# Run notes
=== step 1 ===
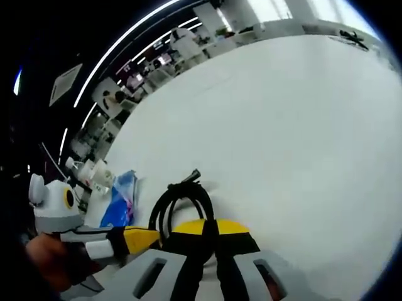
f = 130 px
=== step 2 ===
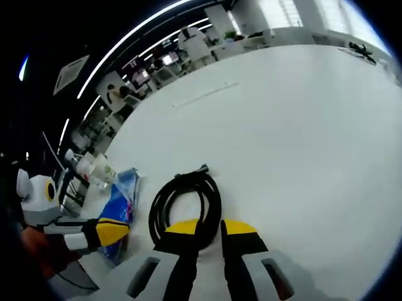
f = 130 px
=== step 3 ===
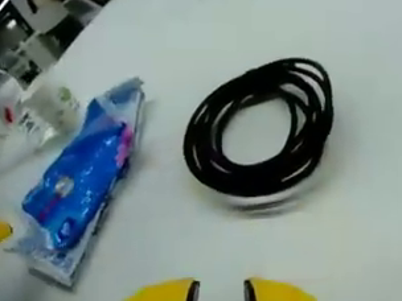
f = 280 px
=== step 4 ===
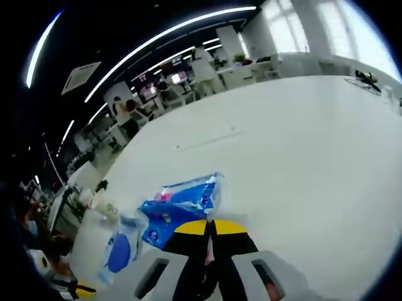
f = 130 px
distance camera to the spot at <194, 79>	9 feet
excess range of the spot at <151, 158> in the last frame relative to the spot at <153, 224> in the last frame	1 foot
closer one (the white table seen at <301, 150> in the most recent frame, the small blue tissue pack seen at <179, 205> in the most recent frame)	The small blue tissue pack
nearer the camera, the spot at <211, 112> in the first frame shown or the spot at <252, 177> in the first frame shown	The spot at <252, 177> in the first frame shown
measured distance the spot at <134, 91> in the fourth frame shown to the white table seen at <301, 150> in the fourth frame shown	13 feet
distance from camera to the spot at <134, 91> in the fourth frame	10 feet
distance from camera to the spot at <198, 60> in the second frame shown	7 feet
